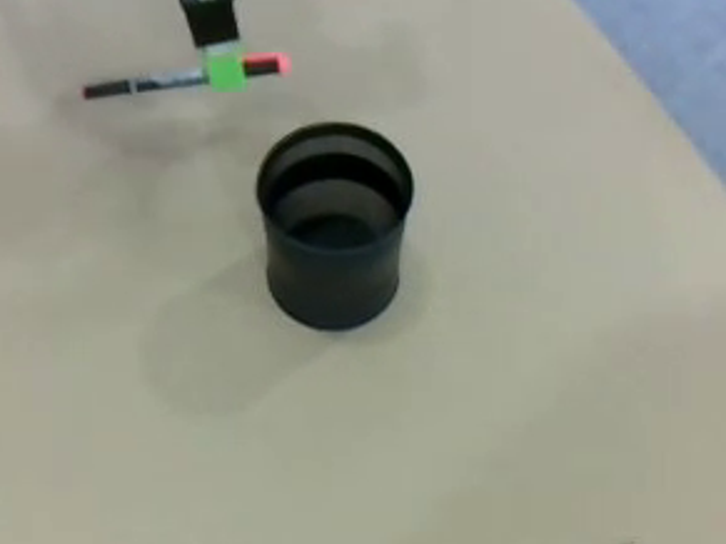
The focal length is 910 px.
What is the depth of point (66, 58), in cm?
62.7
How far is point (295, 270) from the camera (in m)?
0.491
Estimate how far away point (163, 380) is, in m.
0.537
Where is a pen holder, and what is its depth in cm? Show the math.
Location: (333, 183)
Endpoints: (335, 123), (335, 330)
Span in the image = 330 − 123 = 207 px
Physical span ≈ 12.1 cm
Depth = focal length × physical span / span in the image = 910 × 12.1 / 207 = 53.2 cm
